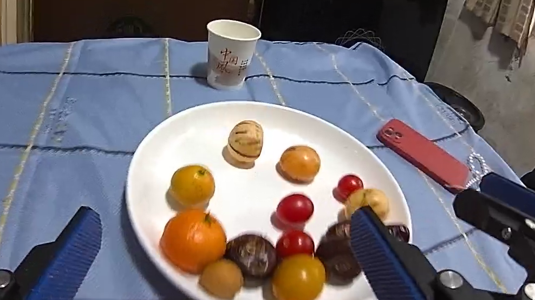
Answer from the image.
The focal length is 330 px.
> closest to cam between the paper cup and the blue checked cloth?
The blue checked cloth.
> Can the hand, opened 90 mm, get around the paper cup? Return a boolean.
True
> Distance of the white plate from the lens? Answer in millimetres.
301 mm.
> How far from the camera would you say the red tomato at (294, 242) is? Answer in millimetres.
232 mm.
